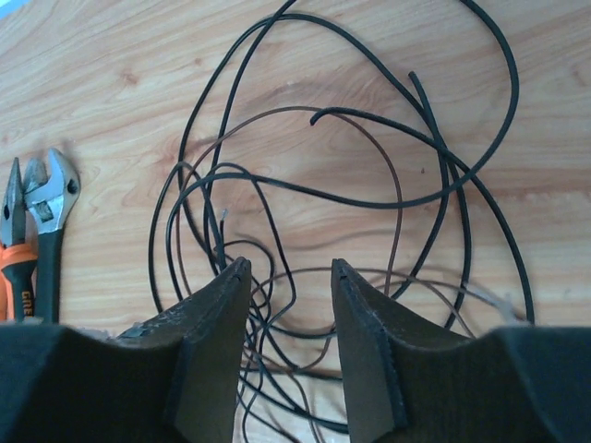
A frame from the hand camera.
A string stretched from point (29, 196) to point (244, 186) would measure 18.2 centimetres.
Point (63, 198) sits 25.2 centimetres from the camera.
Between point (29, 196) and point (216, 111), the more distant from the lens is point (29, 196).
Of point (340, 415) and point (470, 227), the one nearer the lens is point (470, 227).
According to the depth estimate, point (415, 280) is 16.1 centimetres from the camera.
